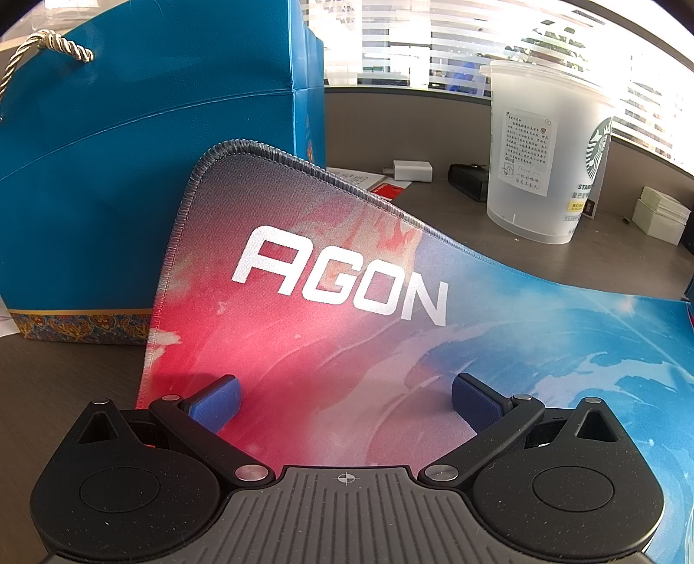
Input: How far away does pixel 220,488 sit from the point where this was shot? I need it in cm.
Output: 5.3 centimeters
Input: In terms of distance from the camera, does pixel 620,360 exceed pixel 354,156? Return a boolean.
Output: false
Input: Could you estimate how much farther pixel 565,401 is from the camera than pixel 143,169? I need it in cm.
Output: 3.0 centimeters
Input: Pixel 422,57 — depth? I need it in cm.
Output: 35.8 centimeters
Input: Given 30 centimeters, is pixel 343,164 nearer the camera than that? Return a boolean.
Output: false
